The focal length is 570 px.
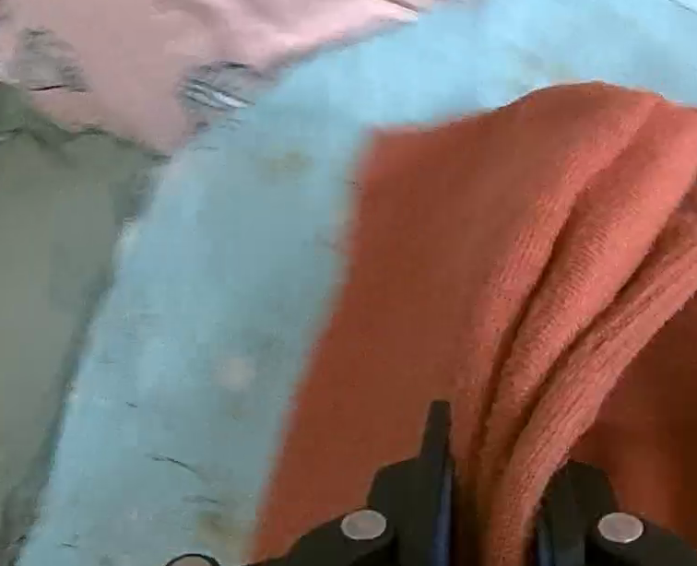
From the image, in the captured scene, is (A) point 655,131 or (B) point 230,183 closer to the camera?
(A) point 655,131

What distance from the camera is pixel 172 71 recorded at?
536 mm

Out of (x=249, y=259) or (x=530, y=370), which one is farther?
(x=249, y=259)

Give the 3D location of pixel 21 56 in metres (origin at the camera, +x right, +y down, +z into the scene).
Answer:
(-0.458, -0.287, 0.628)

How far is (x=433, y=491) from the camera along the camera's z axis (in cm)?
8.8

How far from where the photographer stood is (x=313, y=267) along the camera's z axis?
1.162ft

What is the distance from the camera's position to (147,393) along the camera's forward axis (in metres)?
0.48

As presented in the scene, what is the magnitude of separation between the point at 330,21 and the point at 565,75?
22.0 centimetres

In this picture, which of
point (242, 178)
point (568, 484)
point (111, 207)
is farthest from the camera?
point (111, 207)

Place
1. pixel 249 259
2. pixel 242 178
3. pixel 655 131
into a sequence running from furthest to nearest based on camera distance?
pixel 242 178 > pixel 249 259 > pixel 655 131

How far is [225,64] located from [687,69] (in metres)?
0.42

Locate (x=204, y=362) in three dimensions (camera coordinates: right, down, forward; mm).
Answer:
(-112, 59, 421)

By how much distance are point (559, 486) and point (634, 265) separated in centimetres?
5.1

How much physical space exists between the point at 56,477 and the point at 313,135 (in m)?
0.52

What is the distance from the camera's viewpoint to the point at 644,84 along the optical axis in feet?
0.69

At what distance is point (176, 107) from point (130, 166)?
154mm

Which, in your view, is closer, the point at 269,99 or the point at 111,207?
the point at 269,99

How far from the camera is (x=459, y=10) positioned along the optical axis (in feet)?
1.07

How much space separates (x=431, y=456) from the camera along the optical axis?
0.10 meters

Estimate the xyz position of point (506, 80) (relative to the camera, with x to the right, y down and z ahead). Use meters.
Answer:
(0.083, -0.111, 0.287)

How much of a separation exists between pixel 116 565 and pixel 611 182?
0.47m

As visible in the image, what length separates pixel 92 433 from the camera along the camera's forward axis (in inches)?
22.00

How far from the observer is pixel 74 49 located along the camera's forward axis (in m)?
0.56
